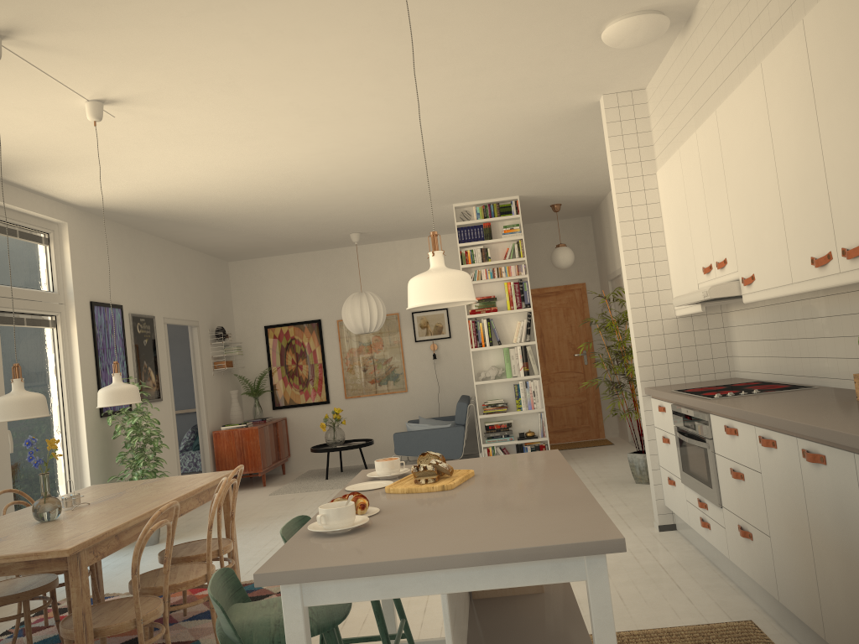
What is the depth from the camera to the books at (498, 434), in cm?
794.4
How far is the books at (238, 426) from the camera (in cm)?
884.4
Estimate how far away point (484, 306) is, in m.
7.999
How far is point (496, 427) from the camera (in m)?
7.925
